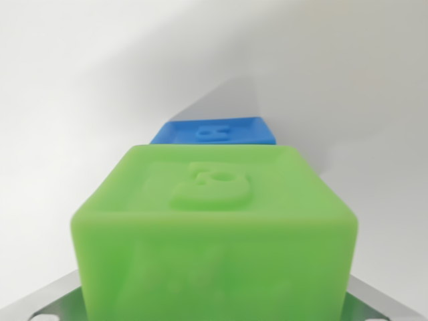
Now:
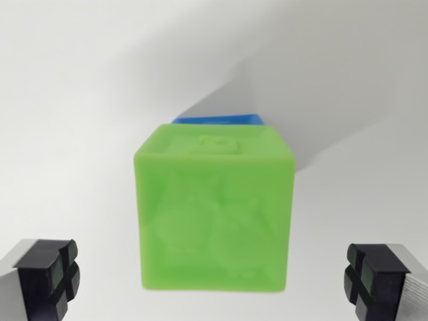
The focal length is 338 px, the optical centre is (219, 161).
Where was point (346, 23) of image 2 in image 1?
[363, 12]
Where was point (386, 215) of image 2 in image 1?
[405, 230]
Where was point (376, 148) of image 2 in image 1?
[395, 155]
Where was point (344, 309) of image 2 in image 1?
out of view
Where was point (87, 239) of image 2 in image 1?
[69, 257]
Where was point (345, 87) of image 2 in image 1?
[361, 87]
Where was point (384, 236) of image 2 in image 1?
[402, 253]
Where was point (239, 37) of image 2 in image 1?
[240, 29]
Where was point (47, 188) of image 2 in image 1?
[22, 200]
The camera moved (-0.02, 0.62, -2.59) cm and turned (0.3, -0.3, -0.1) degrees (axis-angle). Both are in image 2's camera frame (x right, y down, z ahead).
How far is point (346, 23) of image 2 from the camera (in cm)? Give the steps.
Same point in image 1: (363, 12)
Lens distortion: small
With the camera's turn undone = (363, 12) rotated by (-0.3, 0.3, 0.1) degrees = (365, 14)
Parallax in x = 365 - 346 = 19 px
Pixels from centre = 365 - 219 = 146 px
Depth = (focal length * move right - pixels from centre * move ahead) / parallax = (338 * (-0.02) - 146 * (-2.59)) / 19 = (-6.76 - (-378.14)) / 19 = 371.38 / 19 = 19.5 cm
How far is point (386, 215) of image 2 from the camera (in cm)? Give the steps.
Same point in image 1: (405, 230)
Lens distortion: small
With the camera's turn undone = (405, 230) rotated by (-0.3, 0.3, 0.1) degrees = (407, 232)
Parallax in x = 407 - 386 = 21 px
Pixels from centre = 407 - 219 = 188 px
Depth = (focal length * move right - pixels from centre * move ahead) / parallax = (338 * (-0.02) - 188 * (-2.59)) / 21 = (-6.76 - (-486.92)) / 21 = 480.16 / 21 = 22.9 cm
